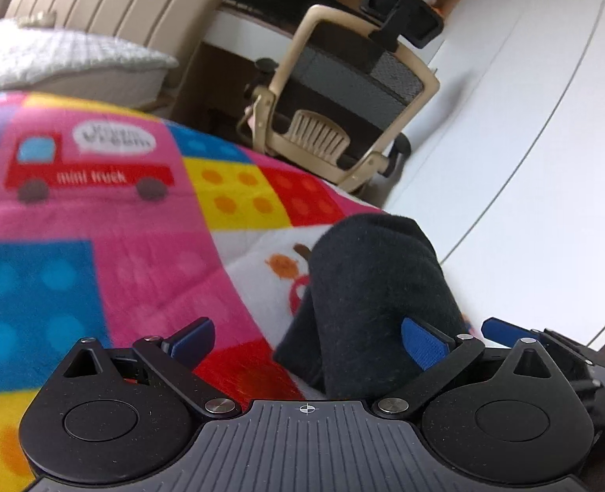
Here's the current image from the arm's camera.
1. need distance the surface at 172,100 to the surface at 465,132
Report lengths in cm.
I get 112.1 cm.
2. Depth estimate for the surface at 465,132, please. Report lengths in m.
Depth: 0.709 m.
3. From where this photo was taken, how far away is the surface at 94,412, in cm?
4.8 cm, roughly.
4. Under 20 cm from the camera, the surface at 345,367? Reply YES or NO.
YES.
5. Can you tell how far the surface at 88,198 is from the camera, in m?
Approximately 0.174 m.
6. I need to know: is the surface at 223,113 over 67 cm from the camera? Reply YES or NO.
YES.
